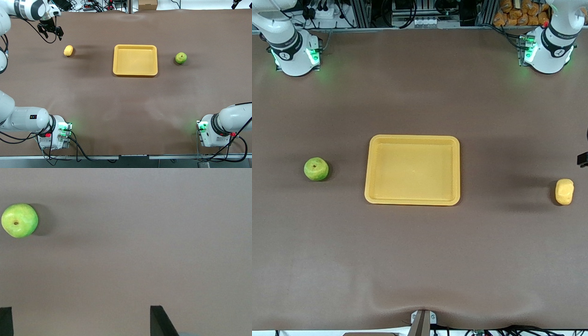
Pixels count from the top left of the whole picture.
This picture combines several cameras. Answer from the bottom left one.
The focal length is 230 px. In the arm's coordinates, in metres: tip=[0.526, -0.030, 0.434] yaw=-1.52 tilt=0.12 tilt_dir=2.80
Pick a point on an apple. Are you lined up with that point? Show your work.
Apple: pixel (19, 220)
Spot straight below the gripper: (99, 210)
Gap right in the picture ≈ -0.178 m
Gap up in the picture ≈ -0.012 m
Picture right, in the arm's axes = (cos(yaw), sin(yaw)) = (cos(-1.52), sin(-1.52)) = (0.051, -0.999)
Picture up, in the arm's axes = (-sin(yaw), cos(yaw)) = (0.999, 0.051)
Move = gap right * picture right + gap up * picture up = -0.178 * (0.051, -0.999) + (-0.012) * (0.999, 0.051) = (-0.021, 0.177) m
Goal = tip + move = (0.526, -0.030) + (-0.021, 0.177) = (0.505, 0.147) m
Length of the move = sqrt((-0.021)^2 + 0.177^2) = 0.178 m
Lined up (within 0.02 m)? 0.178 >= 0.02, so no
